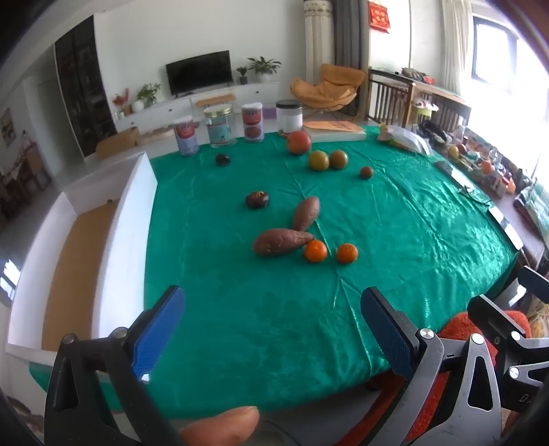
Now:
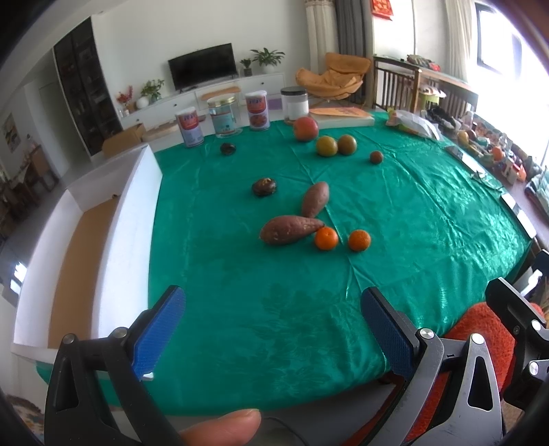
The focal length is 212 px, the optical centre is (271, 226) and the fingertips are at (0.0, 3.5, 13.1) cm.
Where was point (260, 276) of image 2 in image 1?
[253, 285]
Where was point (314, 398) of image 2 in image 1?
[305, 400]
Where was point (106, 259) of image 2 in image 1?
[106, 264]
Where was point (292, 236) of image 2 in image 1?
[284, 248]
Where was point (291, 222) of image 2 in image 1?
[283, 235]
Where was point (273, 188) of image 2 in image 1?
[266, 201]
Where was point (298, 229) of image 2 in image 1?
[289, 242]
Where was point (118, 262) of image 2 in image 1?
[117, 268]
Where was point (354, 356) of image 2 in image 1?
[342, 361]
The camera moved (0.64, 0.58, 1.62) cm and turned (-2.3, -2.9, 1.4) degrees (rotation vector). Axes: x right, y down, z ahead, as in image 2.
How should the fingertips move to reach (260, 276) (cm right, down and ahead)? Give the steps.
In image 1: (253, 285)
Lens distortion: small
Without the rotation = (253, 285) rotated by (2.3, 2.9, -1.4) degrees = (265, 276)
Parallax in x = 265 - 260 = 5 px, too small to triangulate
Estimated depth ~ 27.5 cm
Right of the camera = (x - centre x) * depth / focal length = (260 - 271) * 27.5 / 212 = -1.4 cm
Down from the camera = (y - centre y) * depth / focal length = (276 - 226) * 27.5 / 212 = 6.5 cm
From the fingertips = (right, down, depth) - fingertips = (-1.4, 6.5, 27.5) - (0.0, 3.5, 13.1) = (-1.4, 3.0, 14.4) cm
Between the fingers? no
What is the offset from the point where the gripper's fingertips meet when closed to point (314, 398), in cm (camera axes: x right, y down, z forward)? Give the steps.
In image 1: (305, 400)
Lens distortion: too large to triangulate
Estimated depth ~ 16.5 cm
Right of the camera ~ 4.5 cm
Down from the camera ~ 18.1 cm
From the fingertips = (right, down, depth) - fingertips = (4.5, 18.1, 16.5) - (0.0, 3.5, 13.1) = (4.5, 14.6, 3.4) cm
Between the fingers? no
